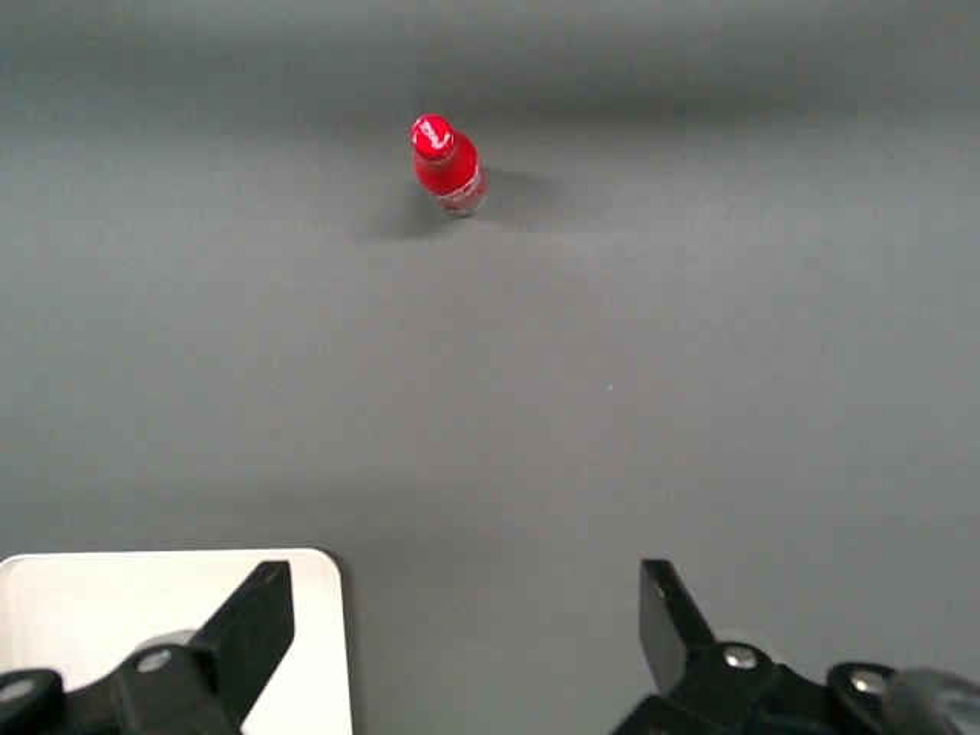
> which direction should the robot hand go, and how much, to face the bottle located at (x=447, y=160) straight on
Use cm. A rough figure will do. Format: JSON Use signs: + is right and up.
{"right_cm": -3, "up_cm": 17}
> Robot self-check: advance 60cm in gripper direction; still short of the bottle located at (x=447, y=160)? Format: JSON
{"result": false}
